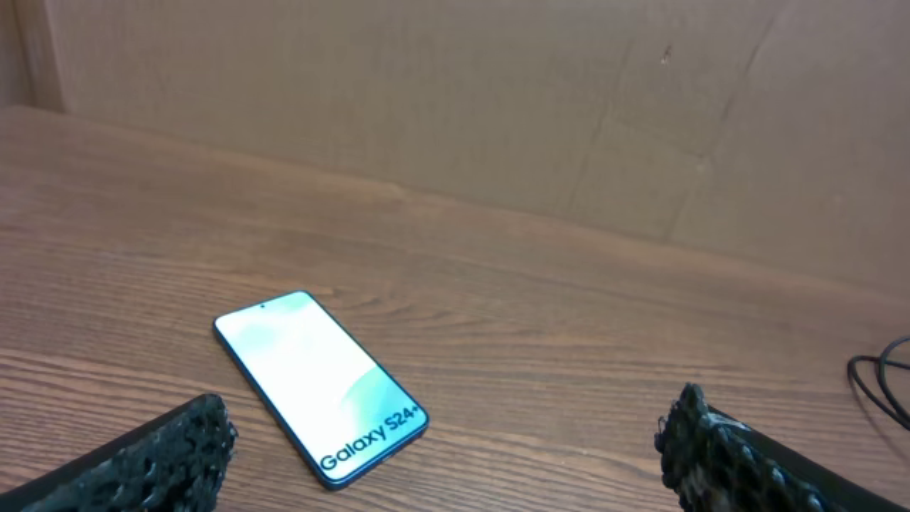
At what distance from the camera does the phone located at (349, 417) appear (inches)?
11.0 inches

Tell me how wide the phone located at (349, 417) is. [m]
0.073 meters

